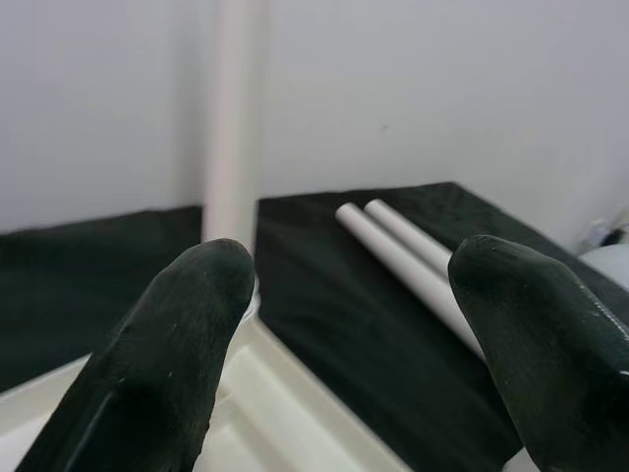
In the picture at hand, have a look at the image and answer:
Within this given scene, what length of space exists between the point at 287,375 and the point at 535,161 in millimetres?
759

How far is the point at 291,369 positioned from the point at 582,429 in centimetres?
26.9

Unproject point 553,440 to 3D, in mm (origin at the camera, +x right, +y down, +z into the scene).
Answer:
(39, 34, 66)

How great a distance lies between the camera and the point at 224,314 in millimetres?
82

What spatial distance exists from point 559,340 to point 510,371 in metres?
0.016

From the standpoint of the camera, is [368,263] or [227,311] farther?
[368,263]

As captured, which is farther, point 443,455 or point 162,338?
point 443,455

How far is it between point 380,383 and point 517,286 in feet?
0.953

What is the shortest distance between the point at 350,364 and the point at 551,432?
0.295 meters

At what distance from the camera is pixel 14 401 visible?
0.265m

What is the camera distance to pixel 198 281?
0.075m

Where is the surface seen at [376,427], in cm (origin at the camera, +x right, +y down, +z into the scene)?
(4.3, 14.8, 30.3)

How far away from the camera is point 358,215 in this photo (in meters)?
0.560

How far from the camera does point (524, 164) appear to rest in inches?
32.75

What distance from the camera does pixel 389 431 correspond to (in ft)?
0.992

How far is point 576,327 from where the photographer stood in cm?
6.2

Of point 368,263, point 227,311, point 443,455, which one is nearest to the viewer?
point 227,311

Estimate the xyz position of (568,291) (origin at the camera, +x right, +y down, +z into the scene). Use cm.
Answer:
(4.2, 1.0, 6.7)

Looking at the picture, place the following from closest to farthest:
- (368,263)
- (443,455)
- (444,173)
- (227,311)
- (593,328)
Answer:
(593,328), (227,311), (443,455), (368,263), (444,173)

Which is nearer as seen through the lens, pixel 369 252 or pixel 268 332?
pixel 268 332

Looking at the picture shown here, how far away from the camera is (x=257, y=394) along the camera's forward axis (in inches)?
11.70

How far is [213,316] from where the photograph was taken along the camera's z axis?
0.075 meters

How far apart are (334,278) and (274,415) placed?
0.189 m
